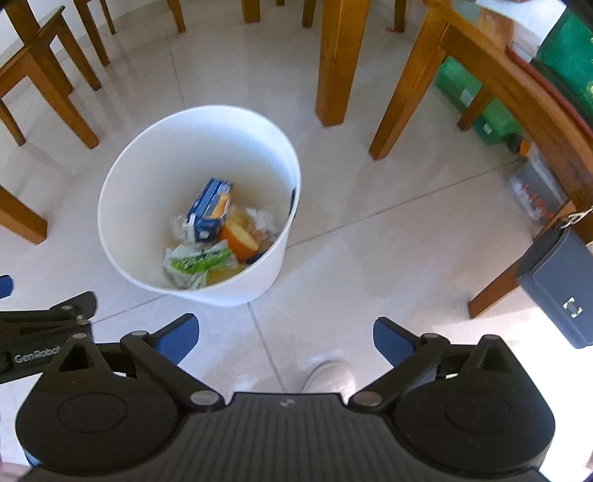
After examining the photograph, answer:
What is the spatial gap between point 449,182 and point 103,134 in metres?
0.966

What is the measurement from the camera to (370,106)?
65.2cm

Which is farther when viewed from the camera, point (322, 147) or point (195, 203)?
point (322, 147)

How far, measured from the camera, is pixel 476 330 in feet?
1.633

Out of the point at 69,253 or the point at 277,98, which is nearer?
the point at 69,253

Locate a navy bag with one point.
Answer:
(559,285)

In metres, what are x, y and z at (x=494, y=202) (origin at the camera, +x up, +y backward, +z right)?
(0.157, -0.609, 0.542)

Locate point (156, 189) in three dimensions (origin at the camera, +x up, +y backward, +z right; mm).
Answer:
(98, -344, -201)

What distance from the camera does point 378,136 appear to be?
0.529 metres

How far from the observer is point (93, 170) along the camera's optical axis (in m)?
0.557

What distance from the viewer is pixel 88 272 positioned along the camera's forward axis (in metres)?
0.478

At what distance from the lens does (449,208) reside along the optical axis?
1.896 ft

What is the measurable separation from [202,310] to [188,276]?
0.111 m

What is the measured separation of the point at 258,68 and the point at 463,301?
81.7 centimetres

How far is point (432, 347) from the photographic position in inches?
3.07

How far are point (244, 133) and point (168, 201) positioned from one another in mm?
157

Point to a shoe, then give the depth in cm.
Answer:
(326, 374), 43.6 cm

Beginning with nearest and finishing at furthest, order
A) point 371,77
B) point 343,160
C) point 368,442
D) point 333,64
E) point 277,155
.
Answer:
point 368,442 < point 277,155 < point 333,64 < point 343,160 < point 371,77

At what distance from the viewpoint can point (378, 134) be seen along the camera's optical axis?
0.529m
